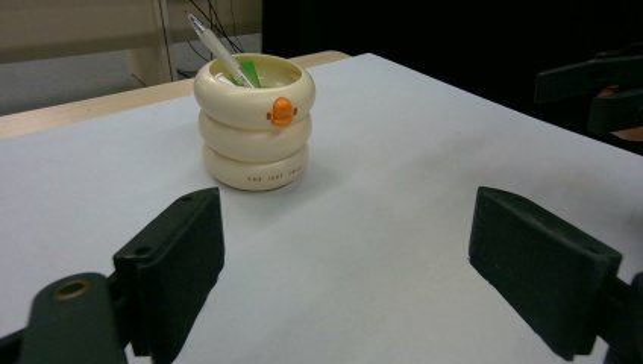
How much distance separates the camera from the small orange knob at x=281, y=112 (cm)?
Judging by eye, the small orange knob at x=281, y=112 is 24.9 centimetres from the camera.
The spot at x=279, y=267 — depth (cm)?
Seen from the camera, the spot at x=279, y=267 lies at a depth of 24.1 centimetres.
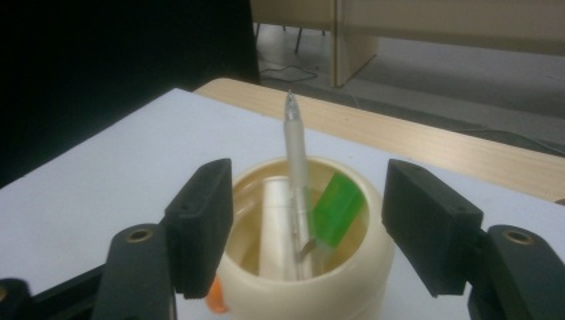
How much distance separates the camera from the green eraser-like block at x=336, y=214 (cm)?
Judging by eye, the green eraser-like block at x=336, y=214 is 17.0 centimetres from the camera.
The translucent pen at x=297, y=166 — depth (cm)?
Seen from the camera, the translucent pen at x=297, y=166 lies at a depth of 16.6 centimetres.
